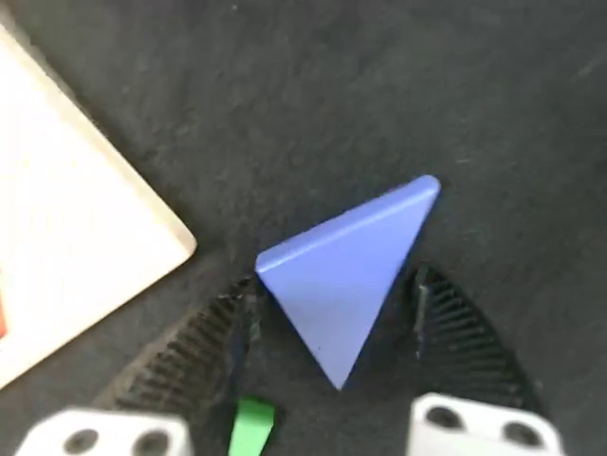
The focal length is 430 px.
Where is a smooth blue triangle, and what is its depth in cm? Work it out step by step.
Location: (329, 275)
Opposite edges: (294, 237), (391, 285)
Size in the image = √((391 − 294)² + (285 − 237)²) = 108 px
Real size ≈ 2.9 cm
Distance = focal length × real size / size in the image = 430 × 2.9 / 108 = 11.5 cm
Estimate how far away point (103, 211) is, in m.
0.10
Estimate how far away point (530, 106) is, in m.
0.10
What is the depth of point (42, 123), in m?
0.09
